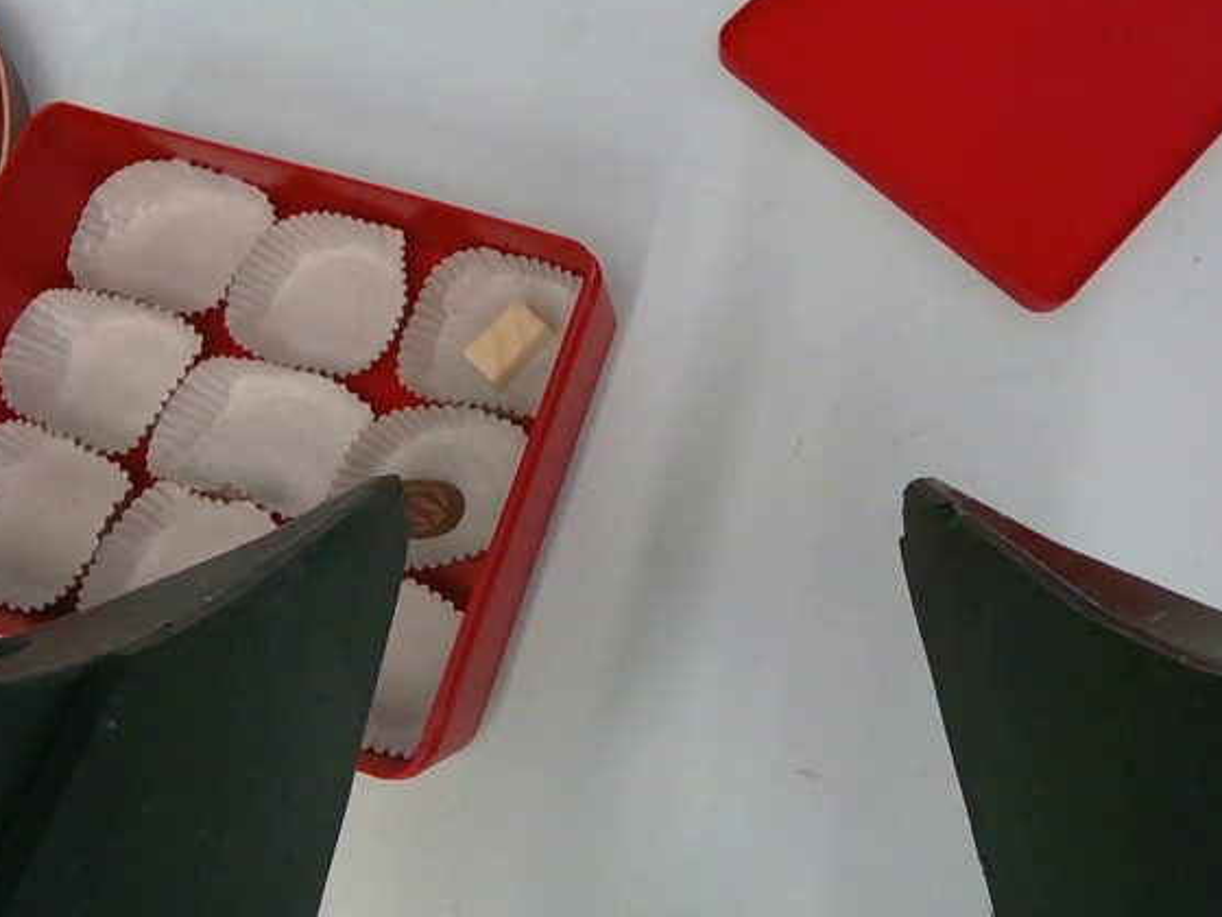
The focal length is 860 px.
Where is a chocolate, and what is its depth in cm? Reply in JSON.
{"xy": [433, 501], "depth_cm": 34.3}
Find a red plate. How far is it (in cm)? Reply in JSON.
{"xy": [1020, 44], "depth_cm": 39.2}
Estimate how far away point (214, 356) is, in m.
0.370
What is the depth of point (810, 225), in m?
0.378
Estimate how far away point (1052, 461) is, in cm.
34.6
